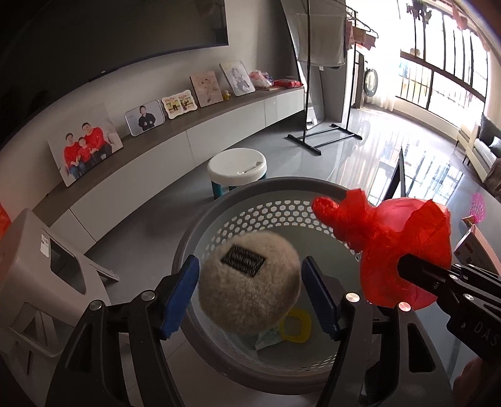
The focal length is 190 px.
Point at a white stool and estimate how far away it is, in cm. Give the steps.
Location: (235, 167)
Endpoints: (210, 178), (264, 156)
Size in the image = √((264 - 210)² + (178 - 156)²) = 58 px
Physical size ≈ 25.2 cm
Distance = focal length · physical size / size in the image = 190 · 25.2 / 58 = 82.6 cm
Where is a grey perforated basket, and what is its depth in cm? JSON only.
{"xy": [275, 205], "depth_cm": 29.2}
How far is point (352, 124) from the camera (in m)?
1.671
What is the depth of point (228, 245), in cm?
11.4
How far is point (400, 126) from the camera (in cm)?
179.6
